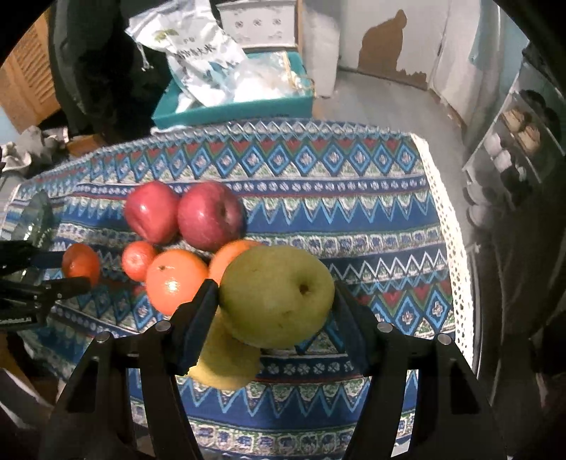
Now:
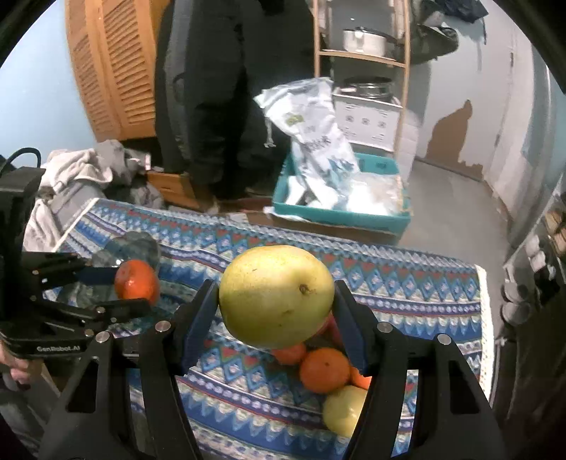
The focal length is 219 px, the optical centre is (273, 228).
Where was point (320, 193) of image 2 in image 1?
[204, 97]
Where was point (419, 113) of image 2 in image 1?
[334, 16]
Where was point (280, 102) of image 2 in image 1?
[150, 24]
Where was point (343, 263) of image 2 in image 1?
[209, 149]
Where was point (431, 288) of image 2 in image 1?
[340, 160]
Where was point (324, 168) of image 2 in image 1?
[203, 70]
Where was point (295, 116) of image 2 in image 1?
[164, 32]
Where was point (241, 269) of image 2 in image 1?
moved
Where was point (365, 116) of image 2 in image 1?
[256, 17]
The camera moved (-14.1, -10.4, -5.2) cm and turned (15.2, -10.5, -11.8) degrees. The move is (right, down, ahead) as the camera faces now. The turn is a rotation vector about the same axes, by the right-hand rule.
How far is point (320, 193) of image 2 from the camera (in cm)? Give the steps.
In image 1: (204, 97)
Lens distortion: too large to triangulate
Depth by eye ≈ 55.0 cm
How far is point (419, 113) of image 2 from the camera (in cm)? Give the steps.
In image 1: (334, 16)
Lens distortion: too large to triangulate
Depth by eye ≈ 72.8 cm
